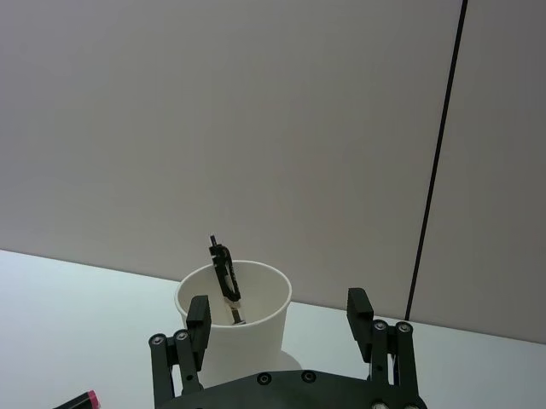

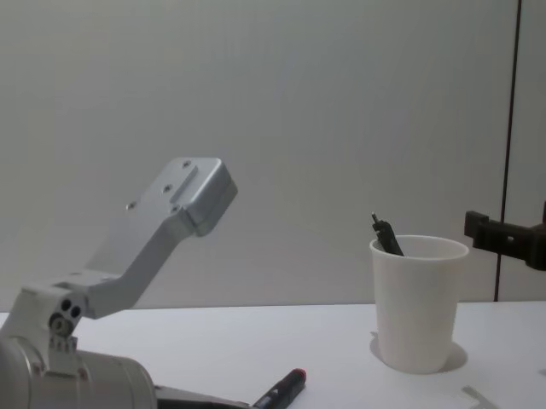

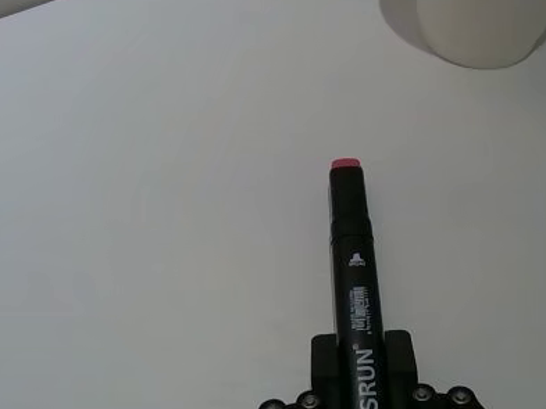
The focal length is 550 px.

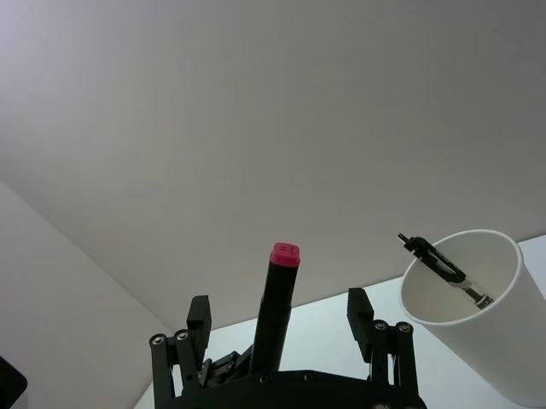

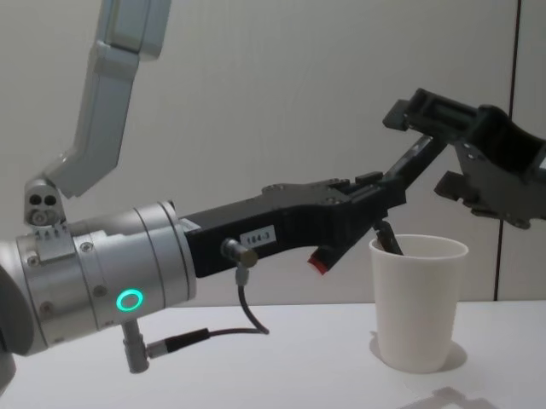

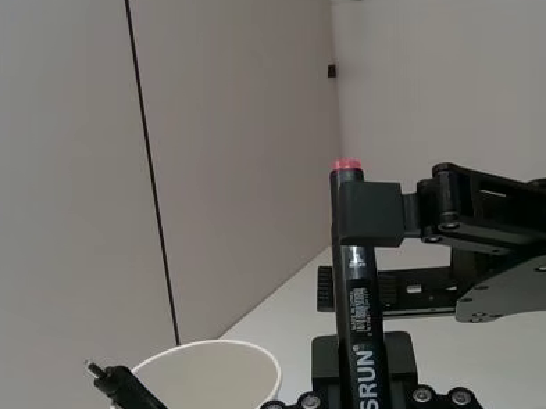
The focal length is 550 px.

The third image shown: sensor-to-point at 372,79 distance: 10.0 inches
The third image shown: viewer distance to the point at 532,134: 9.0 inches
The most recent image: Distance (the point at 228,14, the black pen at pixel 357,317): 19.2 inches
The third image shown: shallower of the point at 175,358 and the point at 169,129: the point at 175,358
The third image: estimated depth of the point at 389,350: 6.5 inches
